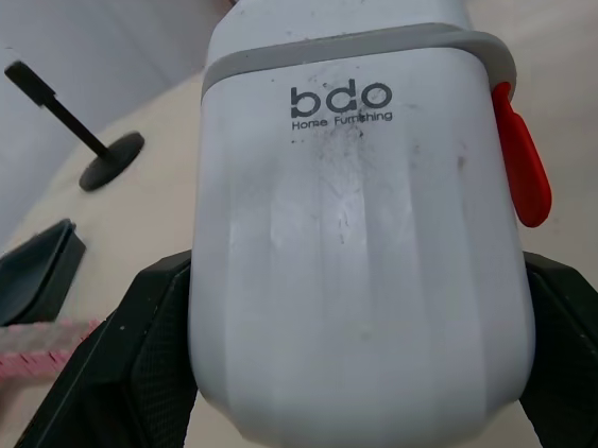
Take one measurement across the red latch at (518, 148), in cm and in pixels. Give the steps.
Physical span ≈ 3.2 cm
Opposite edges: (500, 84), (540, 224)
Apparent span = √((540 − 500)² + (224 − 84)²) = 146 px
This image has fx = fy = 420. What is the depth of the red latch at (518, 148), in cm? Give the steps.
Depth = focal length × physical span ÷ apparent span = 420 × 3.2 ÷ 146 = 9.2 cm
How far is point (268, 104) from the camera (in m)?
0.08
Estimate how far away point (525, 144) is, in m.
0.09
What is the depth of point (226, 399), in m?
0.07
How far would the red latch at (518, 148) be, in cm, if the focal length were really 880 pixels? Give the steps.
Depth = focal length × physical span ÷ apparent span = 880 × 3.2 ÷ 146 = 19.3 cm
